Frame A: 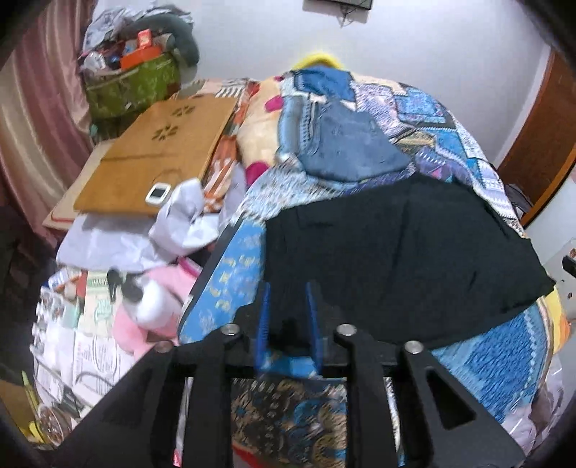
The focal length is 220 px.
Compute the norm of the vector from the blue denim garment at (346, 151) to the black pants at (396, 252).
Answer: 32.2 cm.
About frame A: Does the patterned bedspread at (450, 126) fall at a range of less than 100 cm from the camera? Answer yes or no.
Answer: Yes.
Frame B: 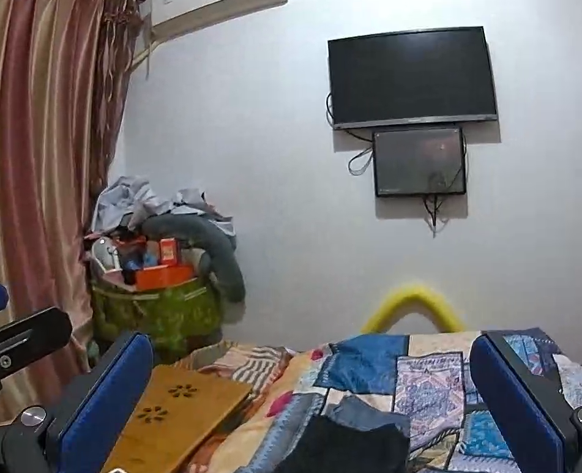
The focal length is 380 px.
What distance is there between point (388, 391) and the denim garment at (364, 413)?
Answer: 10.5 cm.
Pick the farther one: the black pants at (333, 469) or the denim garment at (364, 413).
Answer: The denim garment.
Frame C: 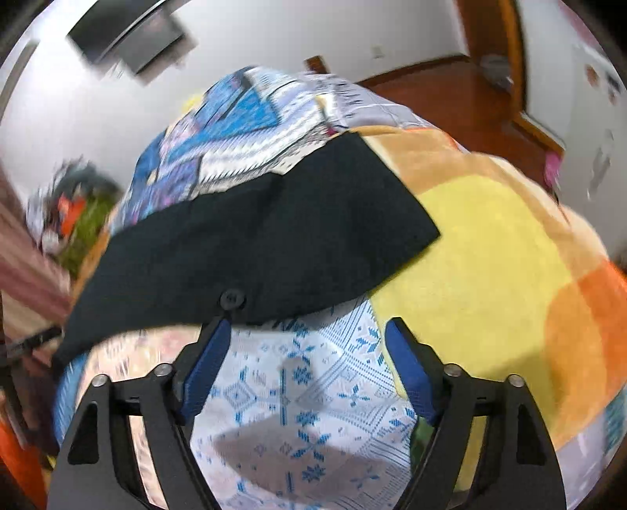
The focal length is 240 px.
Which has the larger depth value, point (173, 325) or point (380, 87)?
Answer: Point (380, 87).
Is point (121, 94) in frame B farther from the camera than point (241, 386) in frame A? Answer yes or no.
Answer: Yes.
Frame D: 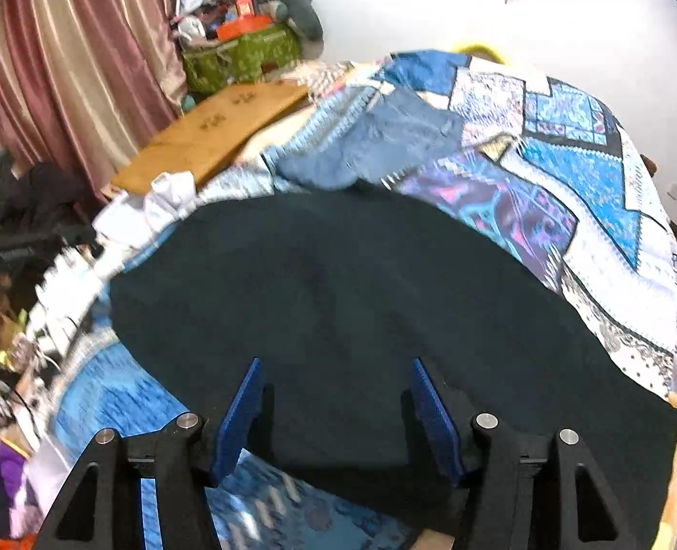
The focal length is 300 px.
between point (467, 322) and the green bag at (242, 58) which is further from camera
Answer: The green bag at (242, 58).
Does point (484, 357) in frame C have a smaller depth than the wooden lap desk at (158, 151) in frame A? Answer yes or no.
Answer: Yes.
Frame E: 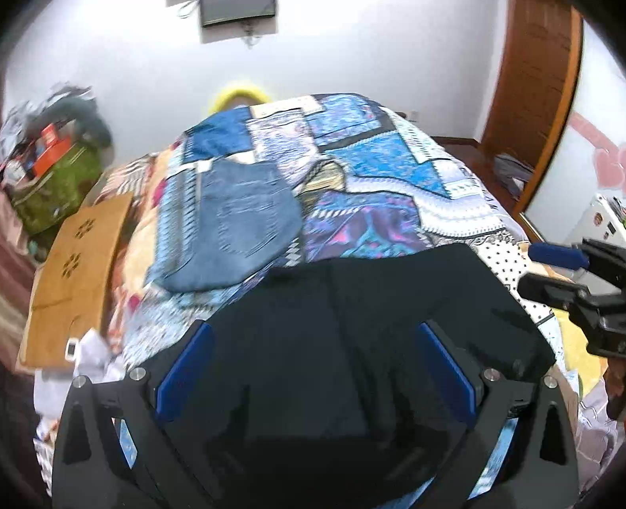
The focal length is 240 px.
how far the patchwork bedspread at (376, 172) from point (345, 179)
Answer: 7.9 cm.
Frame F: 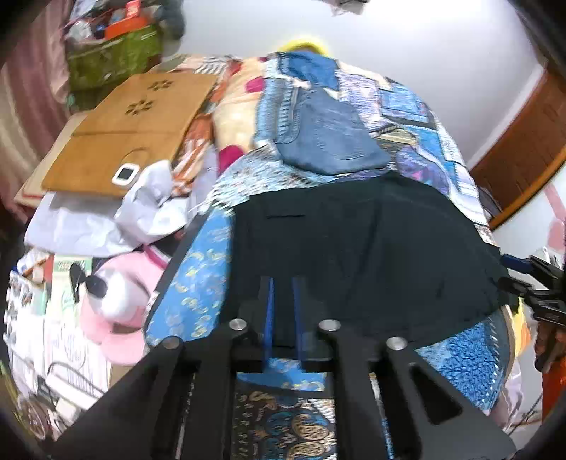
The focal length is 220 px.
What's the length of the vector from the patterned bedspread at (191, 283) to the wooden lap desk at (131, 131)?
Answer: 36.9 cm.
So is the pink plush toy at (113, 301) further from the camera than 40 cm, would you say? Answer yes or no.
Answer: No.
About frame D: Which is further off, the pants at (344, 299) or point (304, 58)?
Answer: Point (304, 58).
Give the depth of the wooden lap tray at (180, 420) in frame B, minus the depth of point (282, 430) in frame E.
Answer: 65.1 cm.
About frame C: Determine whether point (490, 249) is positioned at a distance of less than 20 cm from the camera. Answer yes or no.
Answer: Yes.
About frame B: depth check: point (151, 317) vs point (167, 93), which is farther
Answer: Point (167, 93).
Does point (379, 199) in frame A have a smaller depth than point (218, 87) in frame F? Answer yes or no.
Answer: Yes.
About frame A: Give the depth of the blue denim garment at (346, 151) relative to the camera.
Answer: 46.6 cm.
